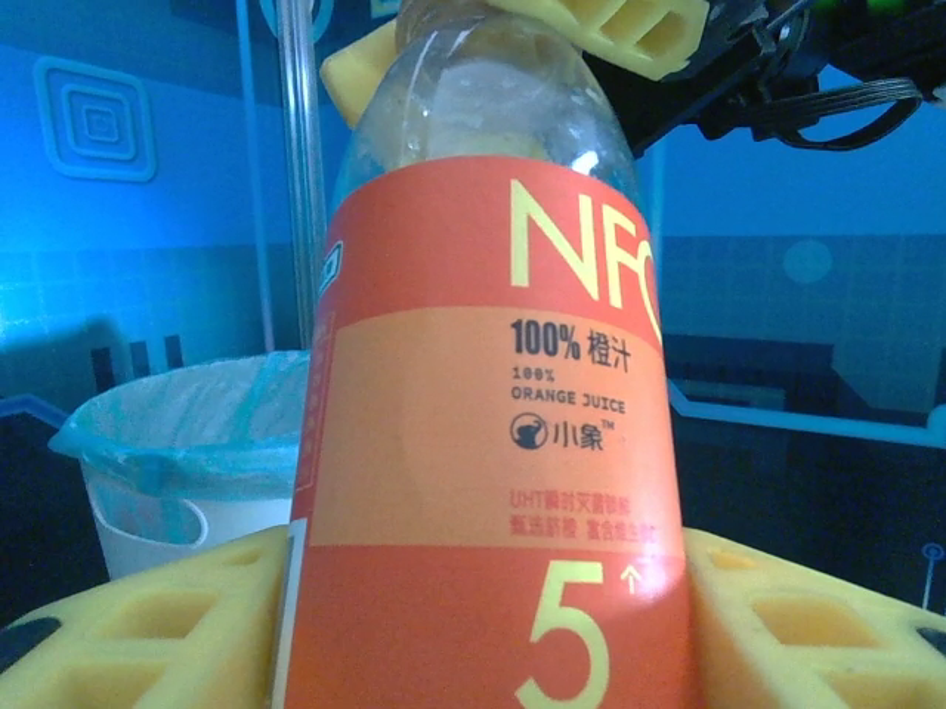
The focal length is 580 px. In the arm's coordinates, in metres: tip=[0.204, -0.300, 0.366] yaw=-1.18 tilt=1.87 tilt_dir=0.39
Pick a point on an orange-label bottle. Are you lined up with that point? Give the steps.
Orange-label bottle: at (488, 505)
Spot straight below the gripper: (480, 564)
Gap right in the image ≈ 0.001 m
Gap up in the image ≈ -0.024 m, after correcting for the viewing angle (in raw pixels, the point is above the landing spot)
Image right, in the arm's axes = (cos(yaw), sin(yaw)) = (cos(-1.18), sin(-1.18)) = (0.381, -0.925)
Image up, in the arm's axes = (-sin(yaw), cos(yaw)) = (0.925, 0.381)
Move = gap right * image right + gap up * image up = 0.001 * (0.381, -0.925) + (-0.024) * (0.925, 0.381) = (-0.022, -0.010) m
New position = tip + move = (0.204, -0.300) + (-0.022, -0.010) = (0.182, -0.310) m
Distance to move = sqrt((-0.022)^2 + (-0.010)^2) = 0.024 m
Lined up (within 0.02 m)? 0.024 >= 0.02, so no
